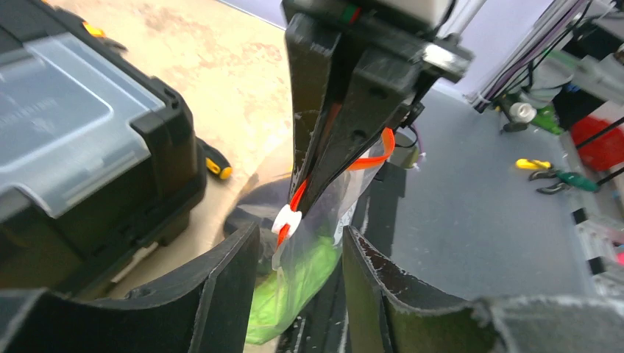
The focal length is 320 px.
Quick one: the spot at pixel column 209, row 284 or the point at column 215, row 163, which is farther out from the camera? the point at column 215, row 163
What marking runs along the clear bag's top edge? An orange-red stripe
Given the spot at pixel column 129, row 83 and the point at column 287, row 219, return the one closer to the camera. the point at column 287, row 219
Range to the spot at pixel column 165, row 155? 9.7 inches
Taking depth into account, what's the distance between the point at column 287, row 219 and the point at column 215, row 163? 11.1 inches
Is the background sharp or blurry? Blurry
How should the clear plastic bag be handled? Grip it gently by its top edge so the thin plastic doesn't tear.
